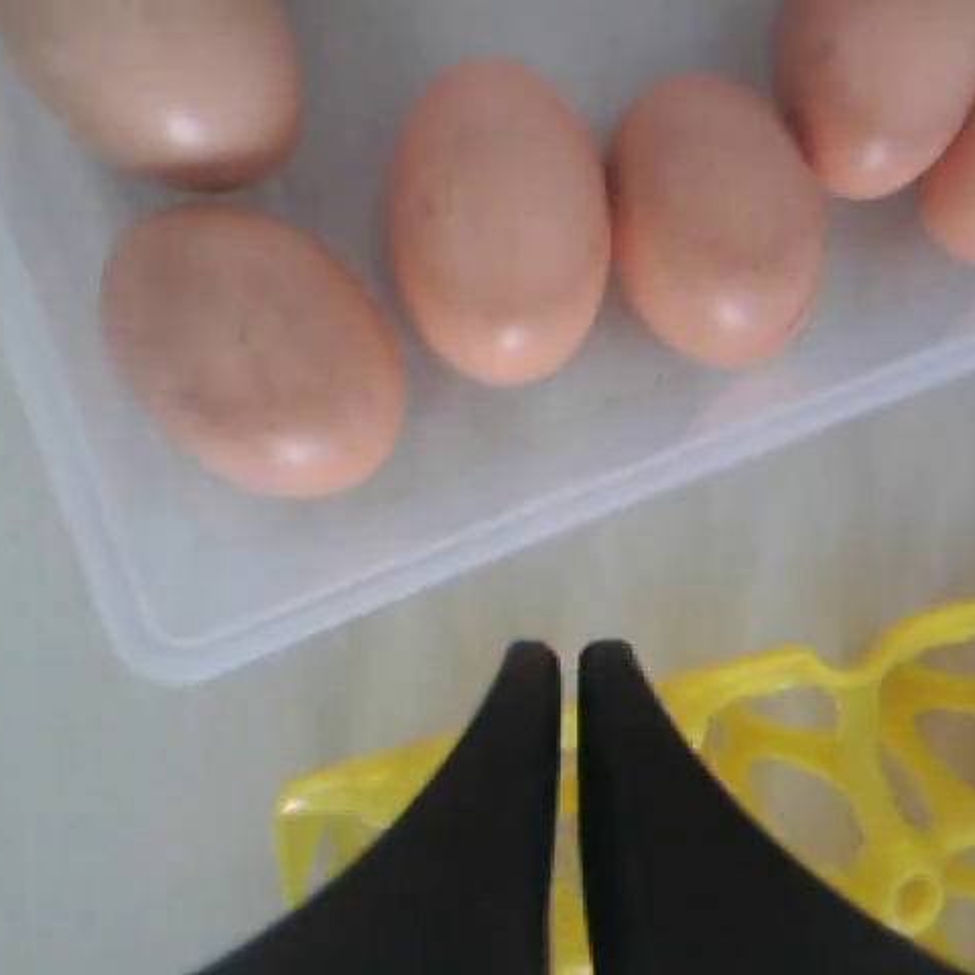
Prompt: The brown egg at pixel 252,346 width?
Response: 58 mm

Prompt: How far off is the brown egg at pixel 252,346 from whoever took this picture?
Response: 169 mm

